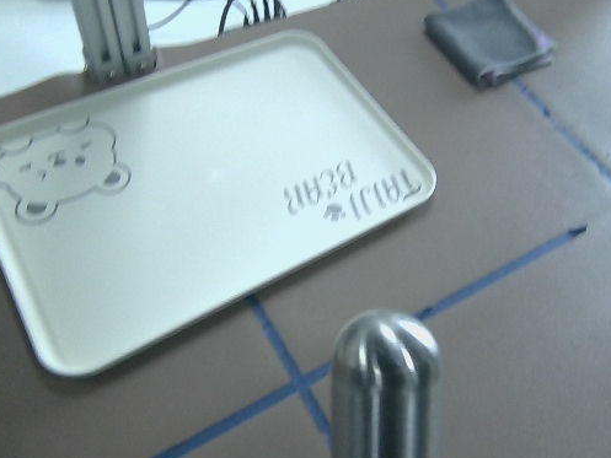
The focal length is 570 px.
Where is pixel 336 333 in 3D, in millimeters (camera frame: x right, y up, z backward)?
(25, -86, -469)

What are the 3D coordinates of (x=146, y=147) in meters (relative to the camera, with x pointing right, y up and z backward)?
(-0.154, 0.079, -0.572)

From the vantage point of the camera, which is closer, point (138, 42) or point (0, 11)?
point (138, 42)

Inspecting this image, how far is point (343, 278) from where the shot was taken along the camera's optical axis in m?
0.502

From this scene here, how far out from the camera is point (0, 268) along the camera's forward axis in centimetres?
48.5

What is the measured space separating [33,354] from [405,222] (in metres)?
0.333

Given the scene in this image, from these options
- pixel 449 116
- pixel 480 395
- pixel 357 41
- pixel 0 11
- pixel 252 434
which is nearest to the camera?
pixel 252 434

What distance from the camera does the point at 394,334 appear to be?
0.385ft

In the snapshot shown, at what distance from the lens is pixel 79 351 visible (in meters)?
0.445

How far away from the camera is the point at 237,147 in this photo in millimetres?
581

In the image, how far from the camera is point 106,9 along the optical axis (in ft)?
1.842

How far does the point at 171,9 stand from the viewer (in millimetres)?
865

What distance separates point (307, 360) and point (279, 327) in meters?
0.037

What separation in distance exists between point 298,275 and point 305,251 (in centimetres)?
2.6

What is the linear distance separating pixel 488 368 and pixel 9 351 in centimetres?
37.6

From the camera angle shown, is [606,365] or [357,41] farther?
[357,41]

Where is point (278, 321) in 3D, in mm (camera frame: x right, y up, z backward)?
(-22, -77, -474)

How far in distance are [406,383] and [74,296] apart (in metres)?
0.417

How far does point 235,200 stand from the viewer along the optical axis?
542 mm

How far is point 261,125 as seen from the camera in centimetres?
60.2

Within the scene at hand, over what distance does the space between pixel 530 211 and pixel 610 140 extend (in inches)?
6.29

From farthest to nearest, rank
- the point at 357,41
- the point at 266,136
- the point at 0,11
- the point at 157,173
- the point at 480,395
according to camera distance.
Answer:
the point at 0,11, the point at 357,41, the point at 266,136, the point at 157,173, the point at 480,395

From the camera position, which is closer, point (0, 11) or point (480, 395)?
point (480, 395)
